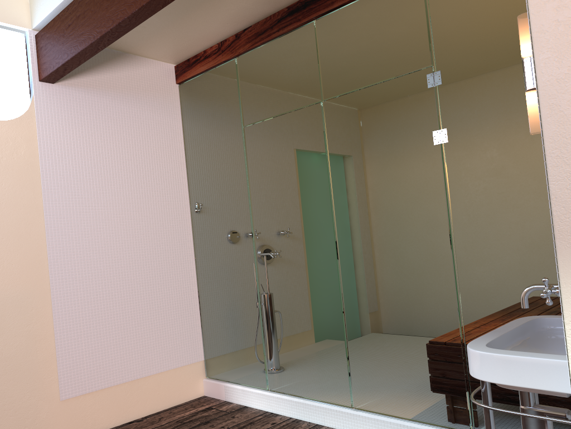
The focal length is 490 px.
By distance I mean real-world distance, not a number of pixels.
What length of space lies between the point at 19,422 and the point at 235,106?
7.65 ft

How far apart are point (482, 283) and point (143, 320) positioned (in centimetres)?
223

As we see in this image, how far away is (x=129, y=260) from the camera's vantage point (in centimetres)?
335

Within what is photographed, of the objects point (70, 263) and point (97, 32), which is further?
point (70, 263)

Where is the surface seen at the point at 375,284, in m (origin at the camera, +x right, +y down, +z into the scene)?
(0.48, 0.27, 2.65)

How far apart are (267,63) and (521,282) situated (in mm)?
1994

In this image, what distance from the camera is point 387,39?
2561mm

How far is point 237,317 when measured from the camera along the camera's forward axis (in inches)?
136

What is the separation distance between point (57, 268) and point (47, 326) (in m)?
0.35

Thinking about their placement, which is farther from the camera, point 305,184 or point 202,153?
point 202,153

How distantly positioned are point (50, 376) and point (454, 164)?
2566 mm

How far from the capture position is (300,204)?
299 centimetres

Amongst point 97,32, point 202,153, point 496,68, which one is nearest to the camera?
point 496,68

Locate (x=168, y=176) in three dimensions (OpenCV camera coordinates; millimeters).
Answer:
(-861, -427, 3641)

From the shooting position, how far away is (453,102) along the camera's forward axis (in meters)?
2.32

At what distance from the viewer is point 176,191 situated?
145 inches

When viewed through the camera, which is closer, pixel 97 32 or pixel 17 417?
pixel 97 32

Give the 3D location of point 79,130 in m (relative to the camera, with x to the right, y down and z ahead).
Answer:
(-1.33, -0.67, 3.19)

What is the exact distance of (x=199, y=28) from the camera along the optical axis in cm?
323

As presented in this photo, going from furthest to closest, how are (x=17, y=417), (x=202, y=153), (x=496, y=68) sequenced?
(x=202, y=153) → (x=17, y=417) → (x=496, y=68)

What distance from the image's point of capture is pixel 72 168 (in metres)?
3.13

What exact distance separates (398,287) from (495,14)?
1345 mm

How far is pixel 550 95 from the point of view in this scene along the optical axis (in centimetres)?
109
